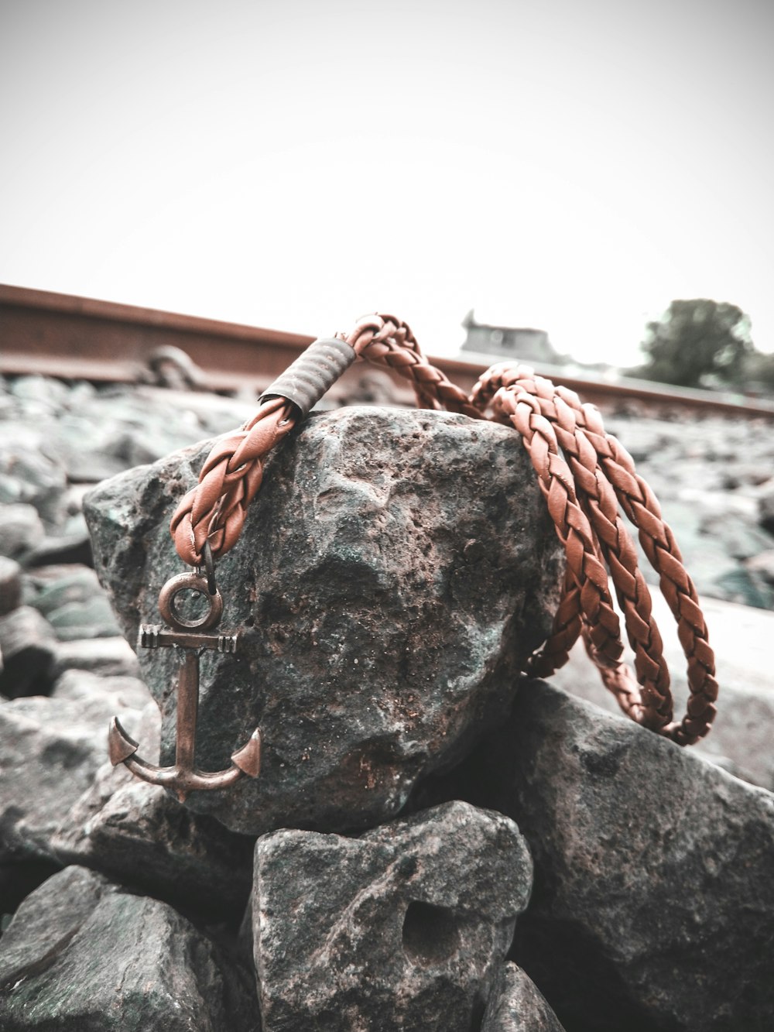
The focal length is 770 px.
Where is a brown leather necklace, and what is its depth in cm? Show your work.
Location: (568, 496)
Opposite edges: (172, 529), (679, 554)
Size in pixels = √((679 − 172)² + (554 − 529)²) = 508 px
Real size ≈ 7.2 cm
Distance from the camera = focal length × real size / size in pixels = 770 × 7.2 / 508 = 10.9 cm
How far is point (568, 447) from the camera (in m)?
0.11
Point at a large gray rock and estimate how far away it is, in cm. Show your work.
Location: (349, 607)
Opposite edges: (163, 743), (531, 471)
Size in pixels = √((531 − 163)² + (743 − 471)²) = 458 px
Real size ≈ 6.1 cm
Distance from the camera = focal length × real size / size in pixels = 770 × 6.1 / 458 = 10.3 cm
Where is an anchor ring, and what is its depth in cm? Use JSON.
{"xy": [190, 586], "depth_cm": 9.5}
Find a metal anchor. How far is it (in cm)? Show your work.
Location: (186, 694)
Opposite edges: (184, 800), (207, 550)
Size in pixels = √((207 − 184)² + (800 − 550)²) = 251 px
Real size ≈ 3.1 cm
Distance from the camera = focal length × real size / size in pixels = 770 × 3.1 / 251 = 9.5 cm
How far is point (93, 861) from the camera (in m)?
0.11
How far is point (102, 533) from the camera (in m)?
0.12
